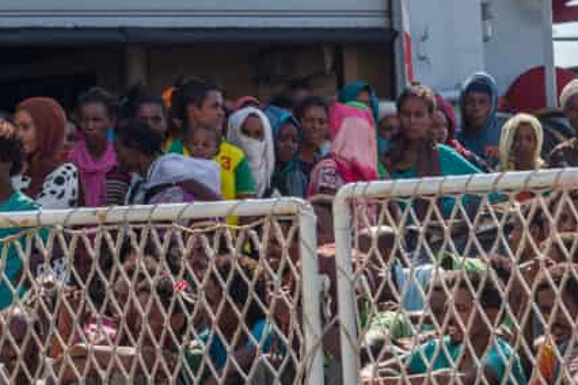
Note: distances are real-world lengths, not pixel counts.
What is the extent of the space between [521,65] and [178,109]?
8207 mm

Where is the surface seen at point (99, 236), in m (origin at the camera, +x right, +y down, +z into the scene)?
(-0.48, 0.11, 9.03)

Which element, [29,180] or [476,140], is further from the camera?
[476,140]

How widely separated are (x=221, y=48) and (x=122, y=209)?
13.1 meters

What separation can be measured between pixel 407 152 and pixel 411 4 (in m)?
5.17

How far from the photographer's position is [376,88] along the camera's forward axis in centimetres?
2215

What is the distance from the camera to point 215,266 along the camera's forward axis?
893 cm

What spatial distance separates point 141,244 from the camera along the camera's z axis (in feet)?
29.3

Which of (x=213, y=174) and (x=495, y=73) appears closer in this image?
(x=213, y=174)

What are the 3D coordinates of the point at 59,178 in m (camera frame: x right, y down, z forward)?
(-0.96, -0.06, 14.90)

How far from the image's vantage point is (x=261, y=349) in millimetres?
8845

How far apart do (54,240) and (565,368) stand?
276cm

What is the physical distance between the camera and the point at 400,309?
338 inches

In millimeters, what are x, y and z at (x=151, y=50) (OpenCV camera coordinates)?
(-845, -870, 21832)

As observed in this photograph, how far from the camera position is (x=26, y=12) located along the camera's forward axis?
2006 centimetres

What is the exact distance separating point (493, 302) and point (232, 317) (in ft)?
3.00

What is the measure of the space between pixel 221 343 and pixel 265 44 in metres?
12.0

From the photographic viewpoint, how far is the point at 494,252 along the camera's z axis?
8627 millimetres

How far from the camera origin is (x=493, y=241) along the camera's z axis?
9731 mm

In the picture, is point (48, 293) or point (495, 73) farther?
point (495, 73)

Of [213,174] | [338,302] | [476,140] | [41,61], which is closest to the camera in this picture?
[338,302]

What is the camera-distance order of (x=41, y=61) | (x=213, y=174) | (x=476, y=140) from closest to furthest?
1. (x=213, y=174)
2. (x=476, y=140)
3. (x=41, y=61)

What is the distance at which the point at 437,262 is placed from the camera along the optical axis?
8519 millimetres
